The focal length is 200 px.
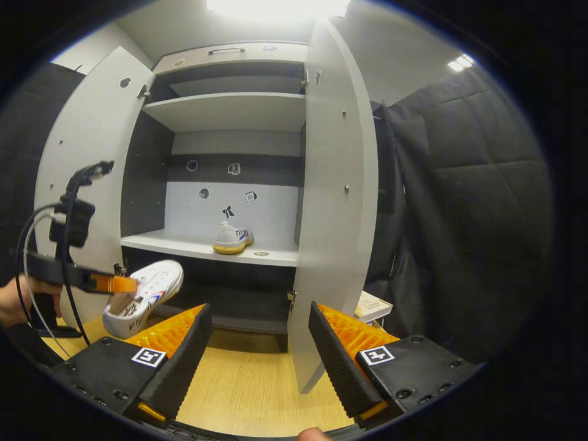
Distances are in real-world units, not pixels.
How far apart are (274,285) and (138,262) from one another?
1.554ft

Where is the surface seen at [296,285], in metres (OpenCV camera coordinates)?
(0.008, 0.157, 0.402)

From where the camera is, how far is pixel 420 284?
771mm

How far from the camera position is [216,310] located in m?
0.441

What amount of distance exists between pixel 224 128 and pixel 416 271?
3.648 feet

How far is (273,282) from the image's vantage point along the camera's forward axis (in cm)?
69.2

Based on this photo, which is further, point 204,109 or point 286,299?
point 286,299

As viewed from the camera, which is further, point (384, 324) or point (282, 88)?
point (384, 324)

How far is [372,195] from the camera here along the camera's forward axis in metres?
0.156

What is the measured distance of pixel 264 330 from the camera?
1.288 feet

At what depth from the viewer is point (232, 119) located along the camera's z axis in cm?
52.6

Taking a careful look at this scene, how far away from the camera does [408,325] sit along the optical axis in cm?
74.3

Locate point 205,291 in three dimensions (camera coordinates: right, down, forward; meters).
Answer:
(-0.271, 0.257, 0.531)

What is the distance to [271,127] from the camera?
1.983 feet

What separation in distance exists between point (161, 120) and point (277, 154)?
16.85 inches

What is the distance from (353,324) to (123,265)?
0.543 metres

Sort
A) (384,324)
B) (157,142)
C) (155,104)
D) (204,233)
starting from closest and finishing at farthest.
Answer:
(155,104), (157,142), (204,233), (384,324)
